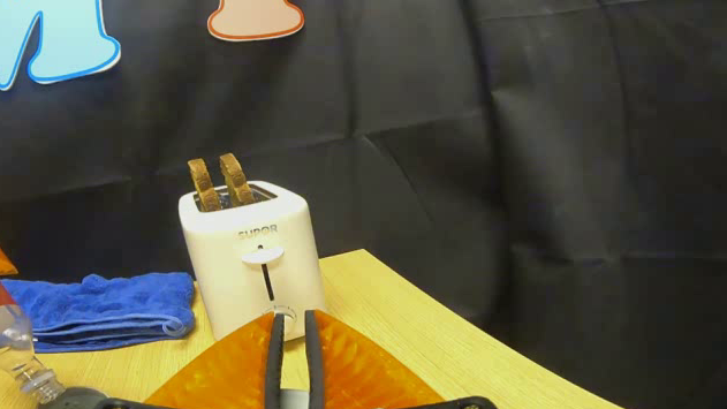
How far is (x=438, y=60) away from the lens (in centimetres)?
53.7

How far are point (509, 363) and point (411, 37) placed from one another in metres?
0.533

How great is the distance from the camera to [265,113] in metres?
0.529

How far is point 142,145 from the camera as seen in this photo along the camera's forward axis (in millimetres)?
442

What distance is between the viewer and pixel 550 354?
1.533ft

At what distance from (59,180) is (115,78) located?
187 mm

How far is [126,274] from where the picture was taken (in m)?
0.464

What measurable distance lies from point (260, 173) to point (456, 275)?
371mm

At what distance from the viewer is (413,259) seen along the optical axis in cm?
62.1

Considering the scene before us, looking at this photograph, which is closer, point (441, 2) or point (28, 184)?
point (28, 184)

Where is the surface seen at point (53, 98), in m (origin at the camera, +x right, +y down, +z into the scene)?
(-0.422, -0.155, 0.356)

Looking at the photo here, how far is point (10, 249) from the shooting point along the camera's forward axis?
36.4cm

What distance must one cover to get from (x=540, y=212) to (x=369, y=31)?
1.385 ft

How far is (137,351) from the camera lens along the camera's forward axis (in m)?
0.317

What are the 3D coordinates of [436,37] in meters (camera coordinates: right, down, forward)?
(0.128, -0.294, 0.530)

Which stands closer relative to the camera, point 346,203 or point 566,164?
point 566,164

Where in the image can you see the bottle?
(6, 332)

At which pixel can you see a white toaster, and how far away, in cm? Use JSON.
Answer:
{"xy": [249, 251], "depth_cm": 31.2}
